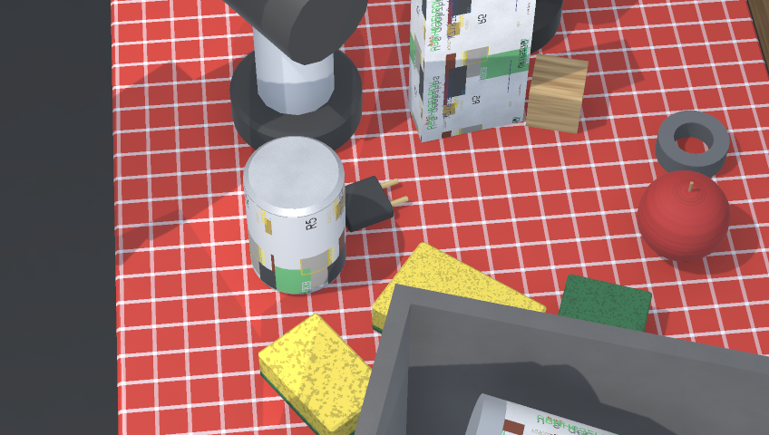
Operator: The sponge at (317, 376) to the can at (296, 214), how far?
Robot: 12 cm
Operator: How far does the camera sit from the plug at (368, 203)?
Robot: 140 cm
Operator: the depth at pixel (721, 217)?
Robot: 135 cm
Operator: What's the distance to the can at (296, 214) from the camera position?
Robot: 128 cm
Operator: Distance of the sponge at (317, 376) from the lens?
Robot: 129 cm
